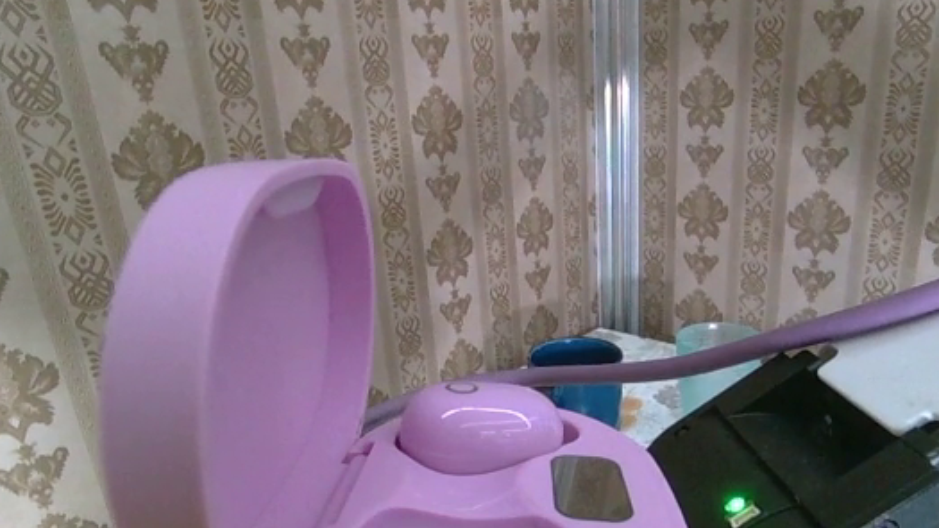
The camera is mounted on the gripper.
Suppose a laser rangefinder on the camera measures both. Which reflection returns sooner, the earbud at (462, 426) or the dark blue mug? the earbud
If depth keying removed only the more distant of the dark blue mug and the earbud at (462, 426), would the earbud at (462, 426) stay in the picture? yes
